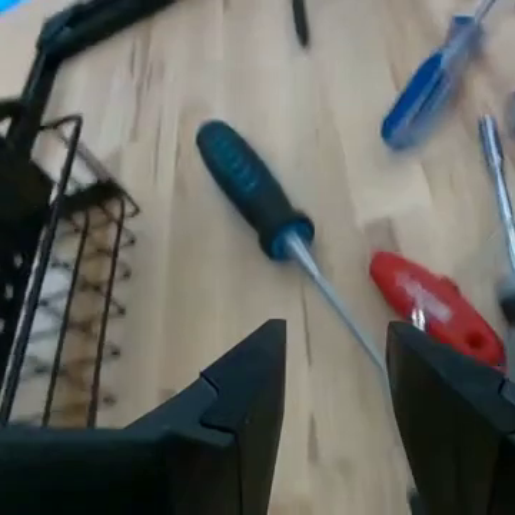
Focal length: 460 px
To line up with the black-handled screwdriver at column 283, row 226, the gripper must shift left.
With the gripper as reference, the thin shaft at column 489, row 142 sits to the right.
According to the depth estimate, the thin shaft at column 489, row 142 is 252 mm from the camera.
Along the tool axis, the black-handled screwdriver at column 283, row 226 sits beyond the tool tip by 151 mm.
